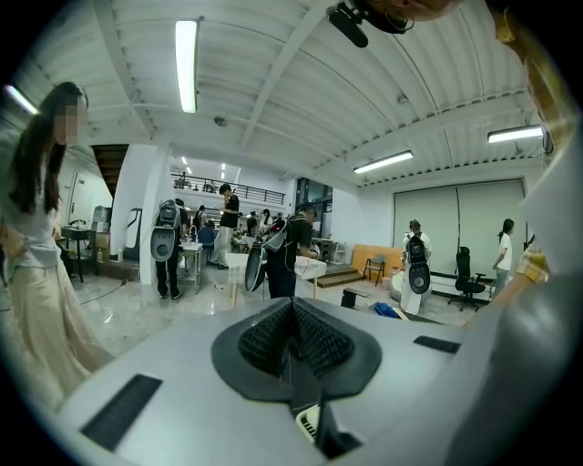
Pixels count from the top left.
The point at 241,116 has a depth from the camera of 1.83 meters.
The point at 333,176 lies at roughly 3.94 meters from the camera.
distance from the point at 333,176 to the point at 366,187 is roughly 1.35 meters
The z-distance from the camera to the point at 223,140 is 2.40 meters.
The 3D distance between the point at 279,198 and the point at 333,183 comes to 2.71 meters.
